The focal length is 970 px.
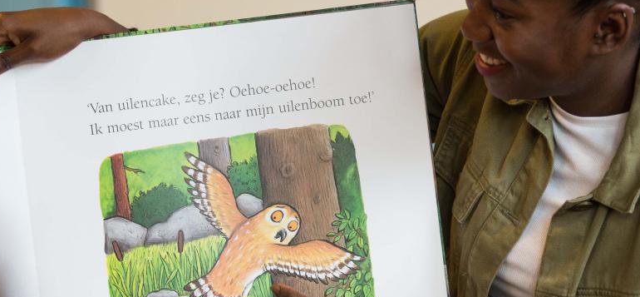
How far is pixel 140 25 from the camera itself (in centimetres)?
212

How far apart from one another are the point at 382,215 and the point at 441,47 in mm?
294

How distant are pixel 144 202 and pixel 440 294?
397 millimetres

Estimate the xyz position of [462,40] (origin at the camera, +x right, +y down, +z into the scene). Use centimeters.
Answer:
(21, -16, 139)

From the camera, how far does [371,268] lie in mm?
1262

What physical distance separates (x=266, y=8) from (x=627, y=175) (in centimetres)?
114

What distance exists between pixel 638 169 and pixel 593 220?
0.09 meters

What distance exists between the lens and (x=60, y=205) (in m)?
1.22

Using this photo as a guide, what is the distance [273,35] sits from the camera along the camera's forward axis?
1273 millimetres

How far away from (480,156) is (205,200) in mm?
377

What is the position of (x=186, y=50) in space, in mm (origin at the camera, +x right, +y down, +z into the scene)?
(-171, -126, 1252)

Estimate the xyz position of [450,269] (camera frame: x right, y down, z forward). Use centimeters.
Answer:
(18, 17, 135)

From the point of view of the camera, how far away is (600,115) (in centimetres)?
126

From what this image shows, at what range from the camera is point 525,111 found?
132 centimetres

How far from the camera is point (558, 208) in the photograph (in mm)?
1244

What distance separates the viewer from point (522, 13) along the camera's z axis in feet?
3.82

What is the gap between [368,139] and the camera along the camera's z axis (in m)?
1.28

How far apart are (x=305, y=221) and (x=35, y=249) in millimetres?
332
